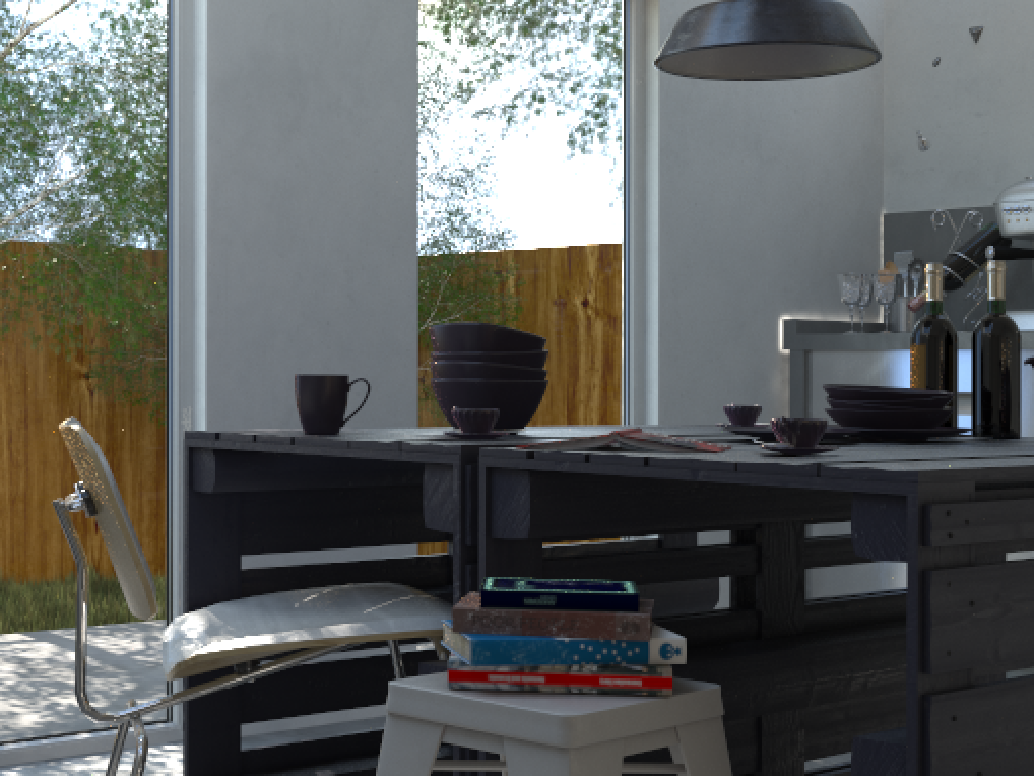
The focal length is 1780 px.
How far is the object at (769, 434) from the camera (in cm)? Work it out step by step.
Opposite edges: (728, 435), (856, 432)
True size ≈ 22.6 cm
Apparent size = √((856 − 728)² + (435 − 432)²) = 128 px
Depth = focal length × true size ÷ apparent size = 1780 × 22.6 ÷ 128 = 314.3 cm
